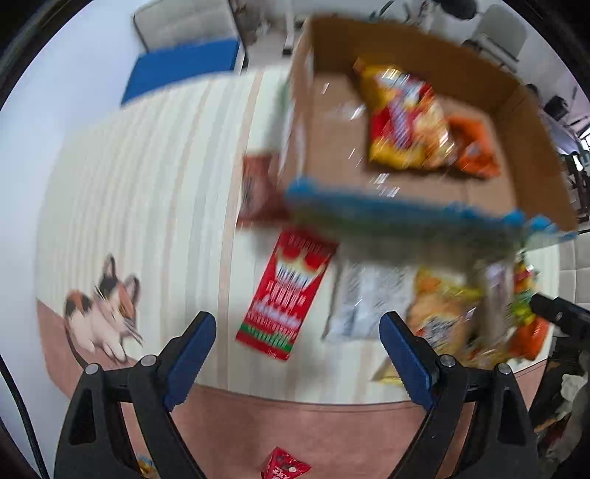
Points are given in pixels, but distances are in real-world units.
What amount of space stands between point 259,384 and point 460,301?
9.36 inches

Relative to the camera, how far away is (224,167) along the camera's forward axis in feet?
0.820

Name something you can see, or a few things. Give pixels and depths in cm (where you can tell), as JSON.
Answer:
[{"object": "striped tablecloth", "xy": [148, 184], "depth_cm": 25.9}, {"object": "dark red pack", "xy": [258, 192], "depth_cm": 24.1}, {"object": "yellow-red chip bag", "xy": [406, 118], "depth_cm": 19.2}, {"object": "open cardboard box", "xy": [531, 147]}, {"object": "small red packet", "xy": [284, 468]}, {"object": "red snack box", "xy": [288, 295], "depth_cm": 22.4}]

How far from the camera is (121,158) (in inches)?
10.81

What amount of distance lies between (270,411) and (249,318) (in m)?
0.114

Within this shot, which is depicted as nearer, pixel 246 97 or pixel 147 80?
pixel 246 97

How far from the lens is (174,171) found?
10.12 inches

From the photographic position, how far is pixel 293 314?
0.725 ft

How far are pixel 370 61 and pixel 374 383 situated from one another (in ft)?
1.252

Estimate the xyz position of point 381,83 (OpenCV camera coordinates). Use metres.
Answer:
(0.098, -0.192, 0.202)

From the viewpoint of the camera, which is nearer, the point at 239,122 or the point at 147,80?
the point at 239,122

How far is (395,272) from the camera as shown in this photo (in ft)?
0.707

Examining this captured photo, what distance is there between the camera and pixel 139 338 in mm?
234

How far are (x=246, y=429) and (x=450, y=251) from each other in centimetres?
31.8

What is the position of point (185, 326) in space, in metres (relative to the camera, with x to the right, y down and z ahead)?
(-0.130, 0.092, 0.231)

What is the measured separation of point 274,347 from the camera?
0.717ft

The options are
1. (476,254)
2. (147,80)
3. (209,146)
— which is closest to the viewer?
(476,254)

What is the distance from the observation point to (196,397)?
0.218 m
